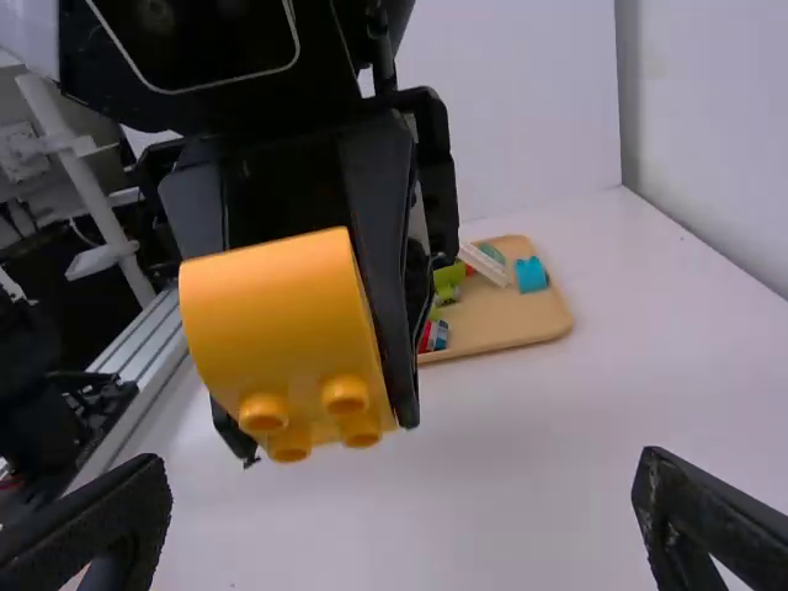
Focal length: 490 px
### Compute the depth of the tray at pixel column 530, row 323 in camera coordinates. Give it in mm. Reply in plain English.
From the viewpoint of this photo, the tray at pixel column 530, row 323 is 528 mm away.

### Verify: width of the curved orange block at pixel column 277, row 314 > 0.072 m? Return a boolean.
False

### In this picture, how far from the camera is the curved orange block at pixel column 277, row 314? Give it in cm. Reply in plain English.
The distance from the camera to the curved orange block at pixel column 277, row 314 is 8.8 cm.

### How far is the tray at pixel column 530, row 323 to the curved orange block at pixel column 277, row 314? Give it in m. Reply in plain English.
The actual distance between the tray at pixel column 530, row 323 and the curved orange block at pixel column 277, row 314 is close to 0.471 m.

